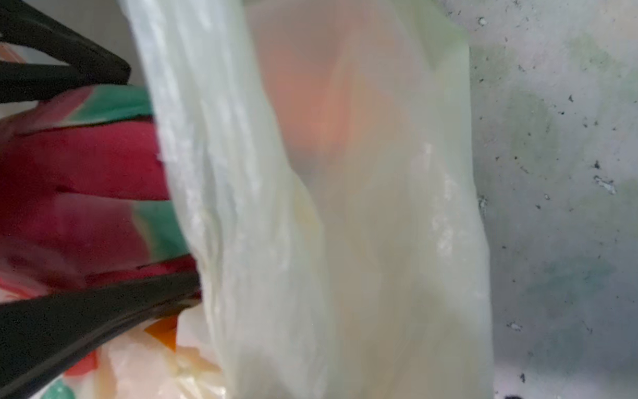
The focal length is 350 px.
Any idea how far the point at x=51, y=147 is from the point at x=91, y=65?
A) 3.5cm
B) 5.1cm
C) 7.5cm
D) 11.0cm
A

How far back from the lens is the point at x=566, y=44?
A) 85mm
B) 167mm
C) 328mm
B

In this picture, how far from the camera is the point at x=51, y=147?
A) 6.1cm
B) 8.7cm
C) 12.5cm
C

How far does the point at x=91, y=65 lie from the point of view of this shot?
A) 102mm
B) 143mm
B

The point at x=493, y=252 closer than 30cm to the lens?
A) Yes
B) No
A

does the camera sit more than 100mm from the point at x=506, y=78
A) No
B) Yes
B

